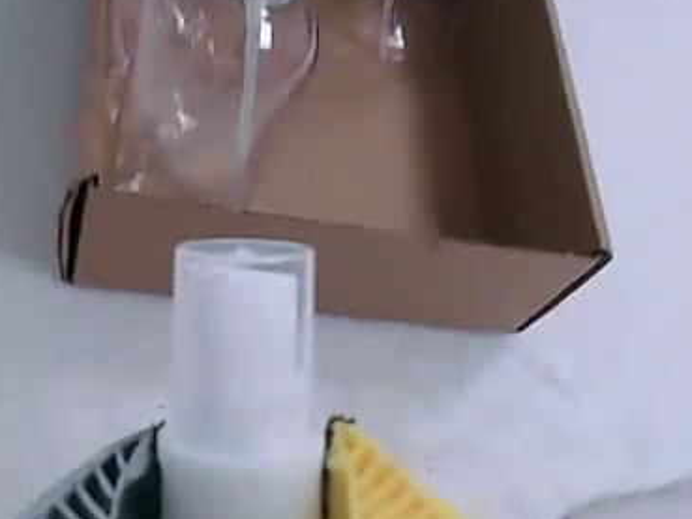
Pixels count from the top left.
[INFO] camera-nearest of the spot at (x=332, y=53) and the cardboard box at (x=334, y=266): The cardboard box at (x=334, y=266).
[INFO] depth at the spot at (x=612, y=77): 447 millimetres.
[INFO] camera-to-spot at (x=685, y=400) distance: 352 millimetres.
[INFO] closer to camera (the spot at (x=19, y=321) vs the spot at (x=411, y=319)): The spot at (x=19, y=321).
